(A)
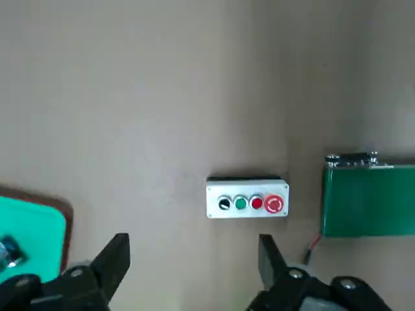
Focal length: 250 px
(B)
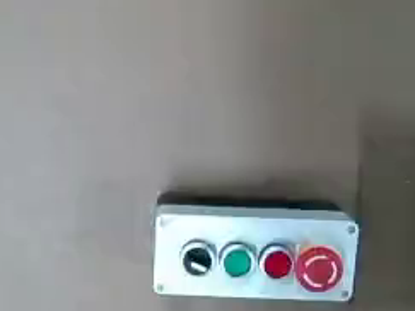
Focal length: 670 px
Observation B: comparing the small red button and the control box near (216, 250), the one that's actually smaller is the small red button.
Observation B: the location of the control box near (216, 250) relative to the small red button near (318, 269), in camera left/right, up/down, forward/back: 8.3 cm to the left, 1.4 cm up and 1.3 cm forward
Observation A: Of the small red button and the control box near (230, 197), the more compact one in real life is the small red button.
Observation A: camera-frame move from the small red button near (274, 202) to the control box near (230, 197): 8.6 cm to the left, 0.7 cm up and 1.3 cm forward
